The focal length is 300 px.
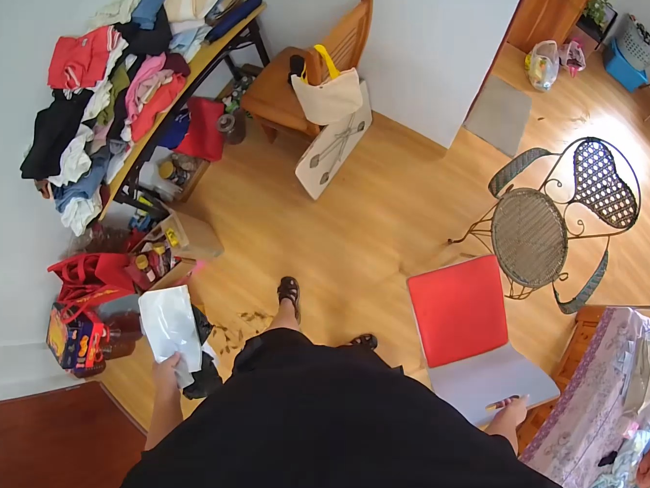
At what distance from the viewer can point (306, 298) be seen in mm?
1526

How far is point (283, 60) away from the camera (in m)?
1.339

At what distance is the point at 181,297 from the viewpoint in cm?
66.3

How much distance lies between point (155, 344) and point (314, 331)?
3.113 feet

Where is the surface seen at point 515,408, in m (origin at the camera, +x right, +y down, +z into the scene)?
(0.496, 0.423, 0.572)

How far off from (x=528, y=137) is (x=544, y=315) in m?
1.089

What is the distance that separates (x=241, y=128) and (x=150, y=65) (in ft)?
2.990

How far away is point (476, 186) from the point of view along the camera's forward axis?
143.5cm

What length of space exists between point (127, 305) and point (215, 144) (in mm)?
1101

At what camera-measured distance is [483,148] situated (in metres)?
1.438

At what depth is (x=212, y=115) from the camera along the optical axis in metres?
1.634

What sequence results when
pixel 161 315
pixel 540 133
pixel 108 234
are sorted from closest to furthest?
pixel 161 315 → pixel 108 234 → pixel 540 133

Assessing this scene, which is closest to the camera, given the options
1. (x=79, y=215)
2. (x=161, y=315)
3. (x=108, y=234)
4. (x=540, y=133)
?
(x=161, y=315)

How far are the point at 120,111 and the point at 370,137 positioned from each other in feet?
4.126

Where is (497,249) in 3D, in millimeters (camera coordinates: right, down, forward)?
(683, 20, 1049)

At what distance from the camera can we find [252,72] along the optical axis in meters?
1.746

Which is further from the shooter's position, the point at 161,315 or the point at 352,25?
the point at 352,25

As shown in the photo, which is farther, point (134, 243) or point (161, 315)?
point (134, 243)

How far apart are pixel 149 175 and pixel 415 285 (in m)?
1.540

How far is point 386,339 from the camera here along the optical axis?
1452 millimetres

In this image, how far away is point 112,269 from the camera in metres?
1.214

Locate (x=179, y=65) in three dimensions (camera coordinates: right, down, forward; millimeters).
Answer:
(-593, -735, 966)

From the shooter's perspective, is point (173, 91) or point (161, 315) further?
point (173, 91)
